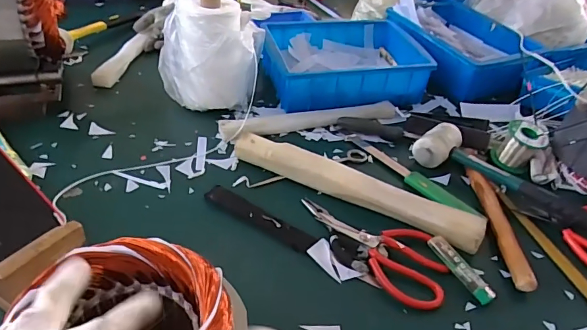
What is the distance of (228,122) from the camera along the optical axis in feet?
2.112

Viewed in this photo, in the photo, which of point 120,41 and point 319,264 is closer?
point 319,264

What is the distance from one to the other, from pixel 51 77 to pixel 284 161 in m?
0.397

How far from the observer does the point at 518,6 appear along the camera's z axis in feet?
2.798

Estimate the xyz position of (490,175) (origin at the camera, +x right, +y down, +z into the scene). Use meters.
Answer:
(0.269, 0.014, 0.580)

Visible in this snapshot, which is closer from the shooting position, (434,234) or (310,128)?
(434,234)

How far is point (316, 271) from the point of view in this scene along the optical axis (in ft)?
1.518

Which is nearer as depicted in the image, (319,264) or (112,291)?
(112,291)

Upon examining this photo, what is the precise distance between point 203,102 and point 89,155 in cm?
18.5

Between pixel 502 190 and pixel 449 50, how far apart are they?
0.291 m

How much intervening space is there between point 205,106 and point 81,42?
0.361 m

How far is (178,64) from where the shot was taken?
0.663 metres

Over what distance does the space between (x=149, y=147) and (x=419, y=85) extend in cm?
45.3

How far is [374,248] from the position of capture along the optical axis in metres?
0.480

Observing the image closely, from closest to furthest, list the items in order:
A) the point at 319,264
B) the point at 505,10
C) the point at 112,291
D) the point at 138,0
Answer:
the point at 112,291
the point at 319,264
the point at 505,10
the point at 138,0

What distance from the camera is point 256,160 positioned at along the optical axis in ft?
1.908

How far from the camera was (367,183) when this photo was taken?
533mm

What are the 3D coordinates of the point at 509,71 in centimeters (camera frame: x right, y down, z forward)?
(37.4, -16.2, 73.7)

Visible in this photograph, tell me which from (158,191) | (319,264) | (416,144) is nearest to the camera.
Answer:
(319,264)

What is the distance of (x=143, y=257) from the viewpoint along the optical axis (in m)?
0.285

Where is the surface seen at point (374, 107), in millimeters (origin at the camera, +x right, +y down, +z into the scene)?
(133, -95, 698)

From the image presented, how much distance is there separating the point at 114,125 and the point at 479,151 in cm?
56.1

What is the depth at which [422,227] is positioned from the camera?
0.504m
